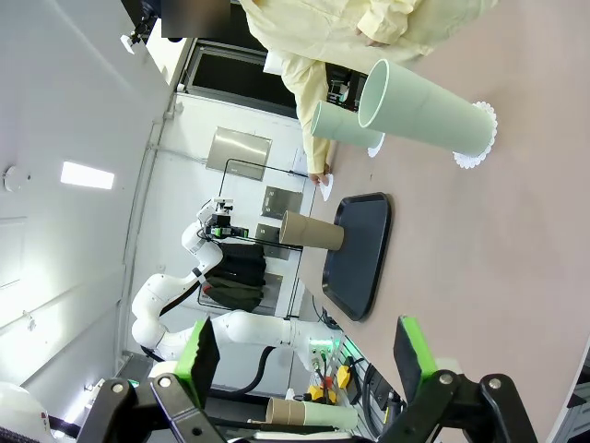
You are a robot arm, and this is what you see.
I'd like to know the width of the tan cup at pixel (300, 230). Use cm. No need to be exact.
About 7 cm.
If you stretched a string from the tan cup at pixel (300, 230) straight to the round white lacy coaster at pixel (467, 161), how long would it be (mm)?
About 488 mm.
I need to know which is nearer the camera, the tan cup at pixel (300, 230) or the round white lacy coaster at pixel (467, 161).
The round white lacy coaster.
